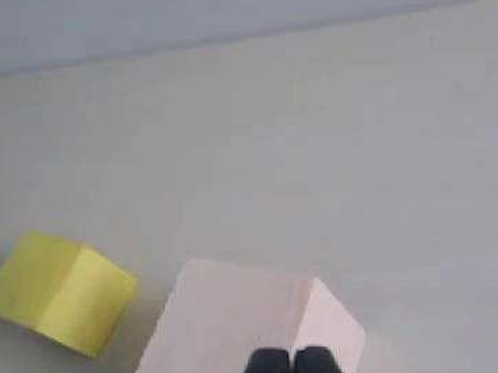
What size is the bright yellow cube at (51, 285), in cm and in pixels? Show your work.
True span ≈ 8.2 cm
Opposite edges: (5, 262), (117, 318)
Apparent span = √((117 − 5)² + (318 − 262)²) = 125 px
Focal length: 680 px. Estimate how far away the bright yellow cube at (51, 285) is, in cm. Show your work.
Distance from the camera = focal length × true span ÷ apparent span = 680 × 8.2 ÷ 125 = 44.6 cm
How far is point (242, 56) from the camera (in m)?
0.564
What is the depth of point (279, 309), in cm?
32.5
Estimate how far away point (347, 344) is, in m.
0.364
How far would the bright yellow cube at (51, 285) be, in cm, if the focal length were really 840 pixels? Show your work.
Distance from the camera = focal length × true span ÷ apparent span = 840 × 8.2 ÷ 125 = 55.1 cm
